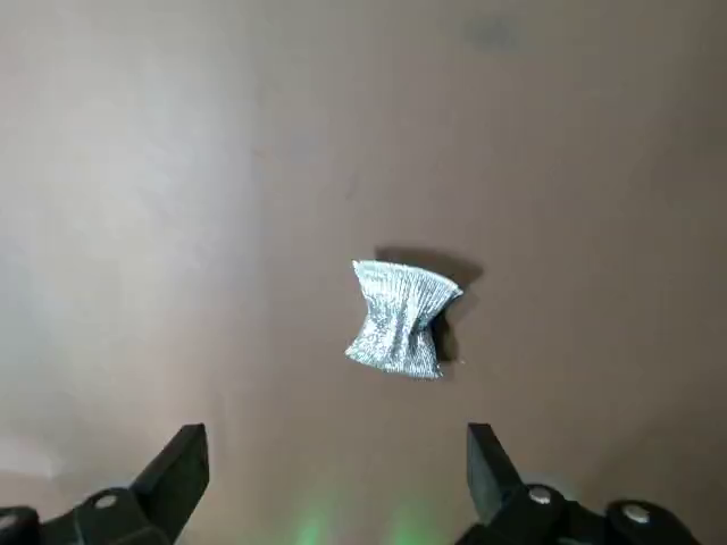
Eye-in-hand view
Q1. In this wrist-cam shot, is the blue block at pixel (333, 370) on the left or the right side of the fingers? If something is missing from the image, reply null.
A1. null

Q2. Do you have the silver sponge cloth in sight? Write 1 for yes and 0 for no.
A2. 1

